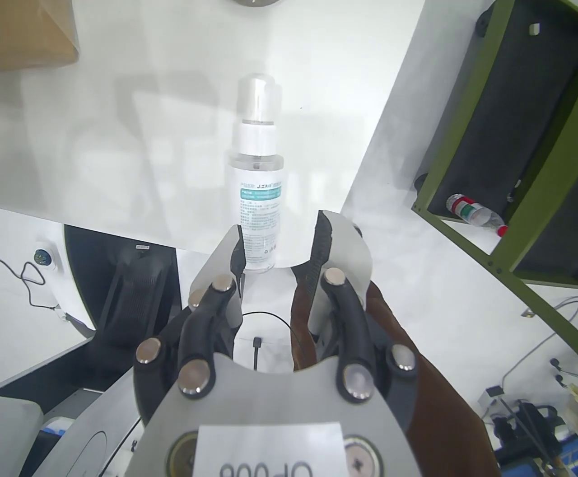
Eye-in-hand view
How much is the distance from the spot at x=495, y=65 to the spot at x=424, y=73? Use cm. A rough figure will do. Approximately 19 centimeters.
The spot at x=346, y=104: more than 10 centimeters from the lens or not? Yes
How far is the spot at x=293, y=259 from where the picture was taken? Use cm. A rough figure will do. Estimated at 22 centimeters.
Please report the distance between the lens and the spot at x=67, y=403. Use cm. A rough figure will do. 46 centimeters or so.
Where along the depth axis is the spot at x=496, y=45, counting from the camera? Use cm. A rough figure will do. Roughly 47 centimeters.
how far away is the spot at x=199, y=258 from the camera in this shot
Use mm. Estimated at 555 millimeters.
